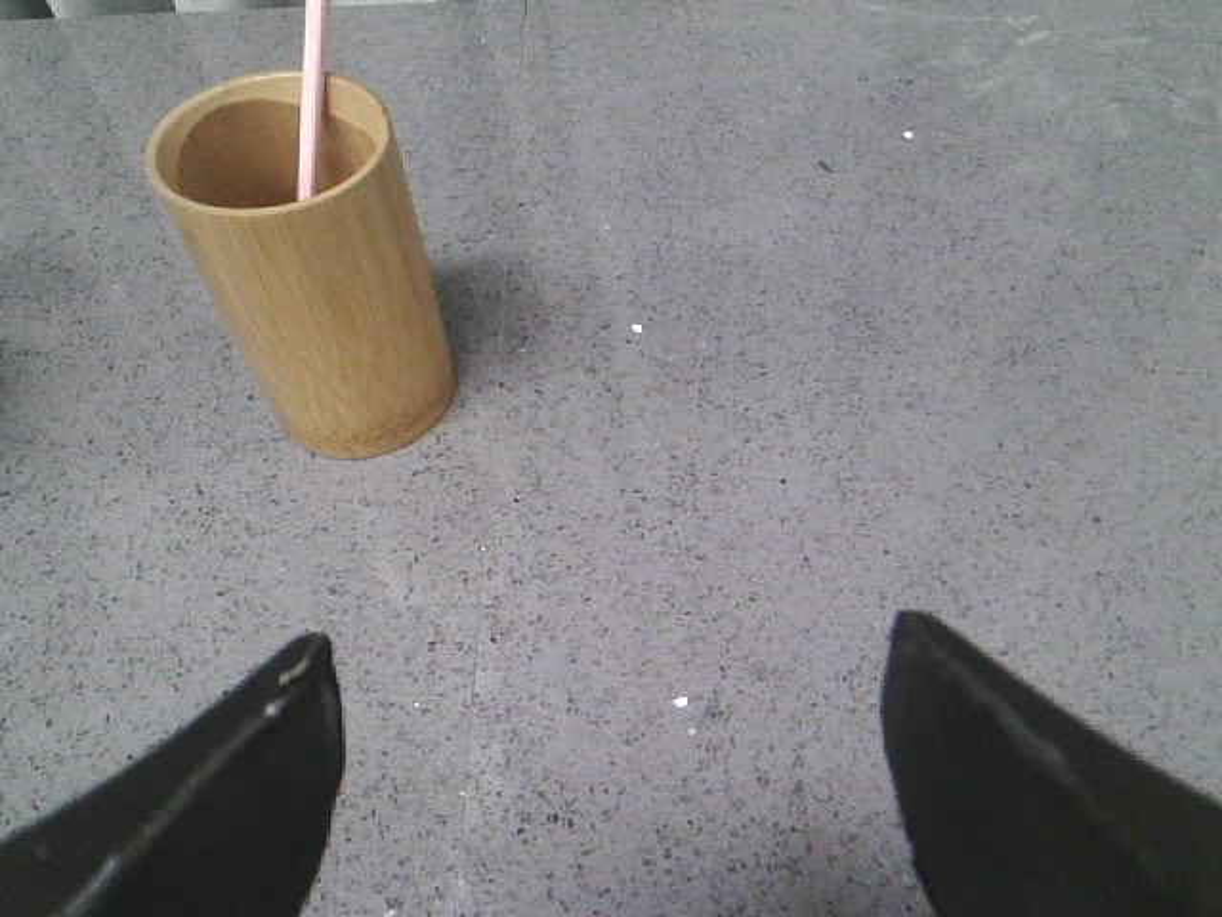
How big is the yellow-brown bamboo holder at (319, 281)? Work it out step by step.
True span ≈ 14.8 cm
Edge pixels: (234, 79), (421, 434)
Span in the image = √((421 − 234)² + (434 − 79)²) = 401 px
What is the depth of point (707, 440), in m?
0.395
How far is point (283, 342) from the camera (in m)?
0.335
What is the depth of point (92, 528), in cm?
37.8
